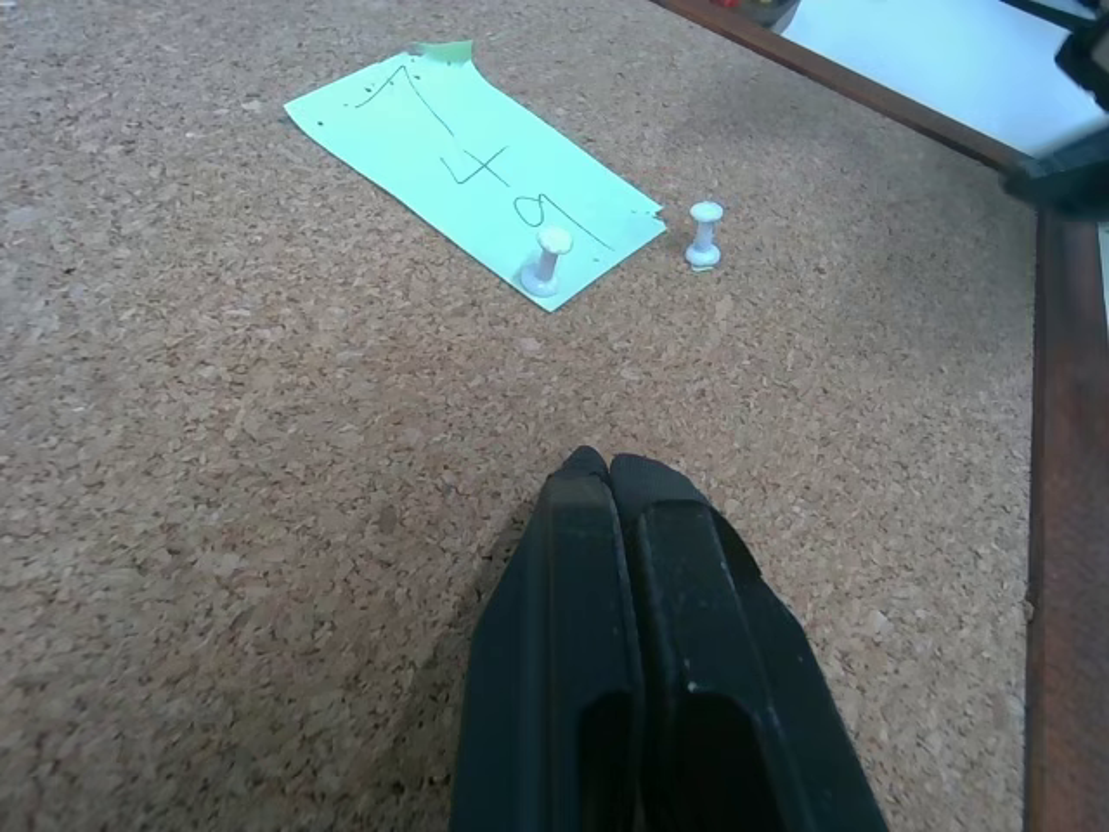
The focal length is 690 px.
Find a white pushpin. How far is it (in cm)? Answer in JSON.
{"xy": [702, 255], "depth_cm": 14.9}
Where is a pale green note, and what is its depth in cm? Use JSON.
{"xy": [418, 122], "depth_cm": 15.5}
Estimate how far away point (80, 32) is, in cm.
14.7
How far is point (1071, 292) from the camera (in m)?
0.18
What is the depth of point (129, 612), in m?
0.08
